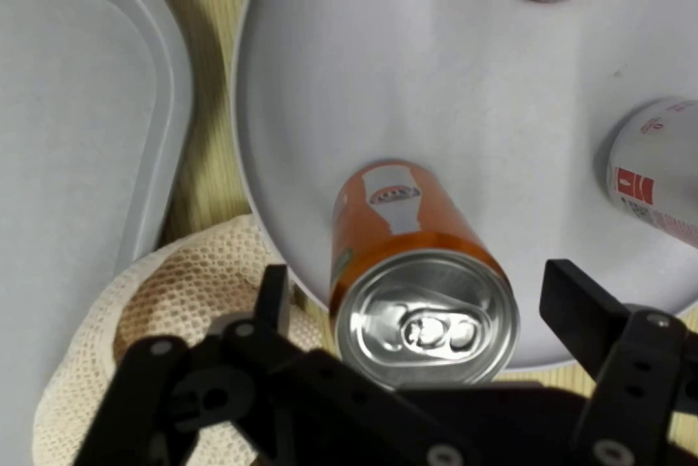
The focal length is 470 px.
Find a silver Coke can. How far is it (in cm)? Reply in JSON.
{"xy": [677, 175], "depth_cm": 17.8}
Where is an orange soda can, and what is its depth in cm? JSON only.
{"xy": [403, 207], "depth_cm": 16.3}
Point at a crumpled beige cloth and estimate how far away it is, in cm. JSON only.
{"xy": [200, 285], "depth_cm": 22.6}
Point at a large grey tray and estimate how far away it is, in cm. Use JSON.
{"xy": [24, 193], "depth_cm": 23.0}
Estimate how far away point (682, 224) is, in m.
0.181
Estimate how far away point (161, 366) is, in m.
0.098
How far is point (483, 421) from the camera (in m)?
0.085
